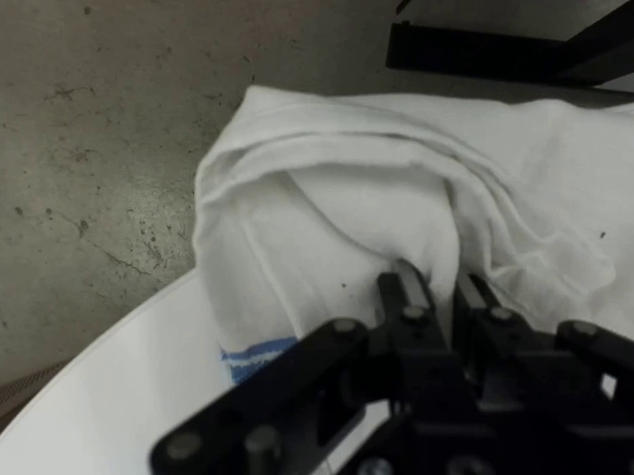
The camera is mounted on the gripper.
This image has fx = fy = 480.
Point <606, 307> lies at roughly 16.3 centimeters from the camera.
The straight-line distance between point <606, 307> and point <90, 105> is 105.2 centimeters.
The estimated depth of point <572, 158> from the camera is 16.4 centimeters.
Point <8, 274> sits 110.1 centimeters from the camera.
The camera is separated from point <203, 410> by 9.1 centimeters.
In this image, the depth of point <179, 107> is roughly 97.5 centimeters.
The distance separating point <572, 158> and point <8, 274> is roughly 121.7 centimeters.
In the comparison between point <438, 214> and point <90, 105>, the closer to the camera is point <438, 214>.
